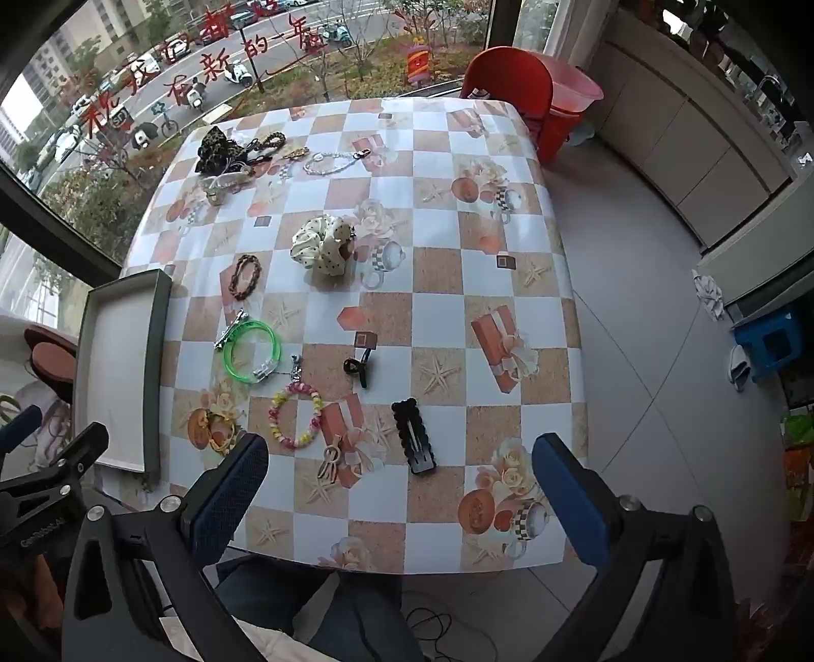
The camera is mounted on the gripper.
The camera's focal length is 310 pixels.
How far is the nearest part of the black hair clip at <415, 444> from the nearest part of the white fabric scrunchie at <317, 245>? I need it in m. 0.165 m
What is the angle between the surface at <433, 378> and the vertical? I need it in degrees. 90 degrees
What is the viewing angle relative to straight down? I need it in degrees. 18 degrees
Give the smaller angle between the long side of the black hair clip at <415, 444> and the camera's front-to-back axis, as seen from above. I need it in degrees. 20 degrees
